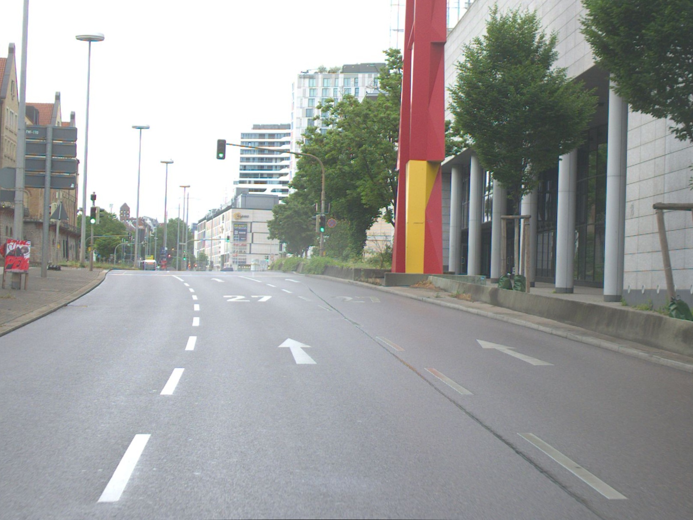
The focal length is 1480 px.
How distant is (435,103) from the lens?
165 ft

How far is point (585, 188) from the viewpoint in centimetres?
5449

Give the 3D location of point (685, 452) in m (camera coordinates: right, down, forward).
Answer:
(2.52, 1.42, 11.09)

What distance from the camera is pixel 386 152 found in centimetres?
6386

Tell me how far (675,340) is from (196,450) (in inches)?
437

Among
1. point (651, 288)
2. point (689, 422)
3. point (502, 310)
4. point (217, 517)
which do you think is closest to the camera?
point (217, 517)

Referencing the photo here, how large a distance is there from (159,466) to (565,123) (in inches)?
1096

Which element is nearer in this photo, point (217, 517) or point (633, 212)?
point (217, 517)

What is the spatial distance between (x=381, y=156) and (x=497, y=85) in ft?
136

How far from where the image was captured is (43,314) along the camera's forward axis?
93.5 feet

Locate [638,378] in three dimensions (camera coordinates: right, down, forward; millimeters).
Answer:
(3370, 1361, 17194)

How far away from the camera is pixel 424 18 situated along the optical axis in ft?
178

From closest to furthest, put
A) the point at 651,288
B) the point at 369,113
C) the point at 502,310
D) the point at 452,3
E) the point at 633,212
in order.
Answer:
the point at 502,310 → the point at 651,288 → the point at 633,212 → the point at 452,3 → the point at 369,113

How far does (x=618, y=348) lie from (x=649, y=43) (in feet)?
14.4

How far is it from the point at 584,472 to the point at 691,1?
39.6ft

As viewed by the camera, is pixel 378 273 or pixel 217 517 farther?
pixel 378 273

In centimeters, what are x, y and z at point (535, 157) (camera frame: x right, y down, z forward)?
(468, -253, 3694)

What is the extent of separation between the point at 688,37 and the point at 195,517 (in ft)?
46.8

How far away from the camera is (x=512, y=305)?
34.0 metres

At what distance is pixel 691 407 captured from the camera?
14000 mm

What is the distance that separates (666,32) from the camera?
68.3ft

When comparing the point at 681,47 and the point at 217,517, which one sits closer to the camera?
the point at 217,517

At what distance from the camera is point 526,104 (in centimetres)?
3652
